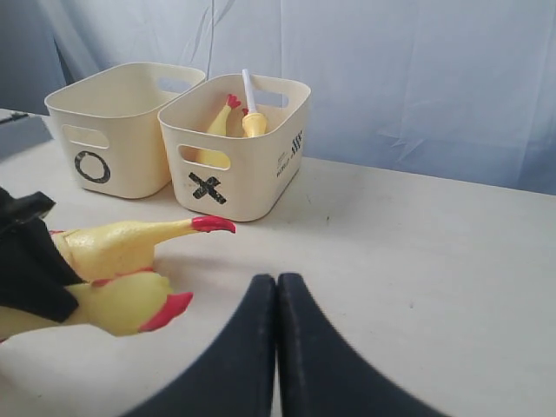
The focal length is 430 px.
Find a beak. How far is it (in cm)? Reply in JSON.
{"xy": [207, 223], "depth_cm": 48.7}
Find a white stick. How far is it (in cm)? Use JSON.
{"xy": [252, 106], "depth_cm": 73.3}
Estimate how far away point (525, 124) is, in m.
0.78
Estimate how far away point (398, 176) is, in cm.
75.5
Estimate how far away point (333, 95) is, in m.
0.87
